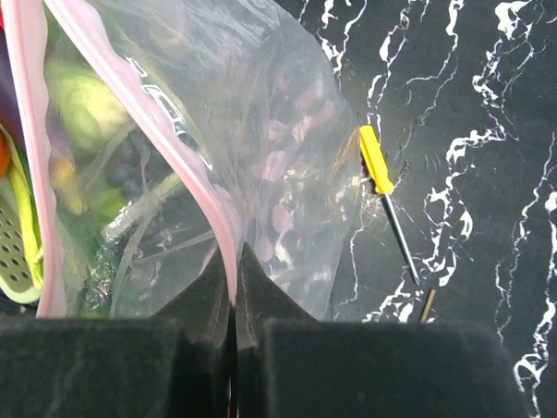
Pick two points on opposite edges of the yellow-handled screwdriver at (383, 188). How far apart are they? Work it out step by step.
Actual span ≈ 16.4 cm
Endpoints: (362, 126), (417, 284)
Span in pixels = √((417 - 362)² + (284 - 126)²) = 167 px
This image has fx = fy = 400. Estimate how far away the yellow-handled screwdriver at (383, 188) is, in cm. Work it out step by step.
Depth = focal length · actual span / span in pixels = 400 · 16.4 / 167 = 39.3 cm
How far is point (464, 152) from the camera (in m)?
0.401
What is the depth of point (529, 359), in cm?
38.5
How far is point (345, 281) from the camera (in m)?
0.396
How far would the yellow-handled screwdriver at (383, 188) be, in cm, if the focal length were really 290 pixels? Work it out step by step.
Depth = focal length · actual span / span in pixels = 290 · 16.4 / 167 = 28.5 cm
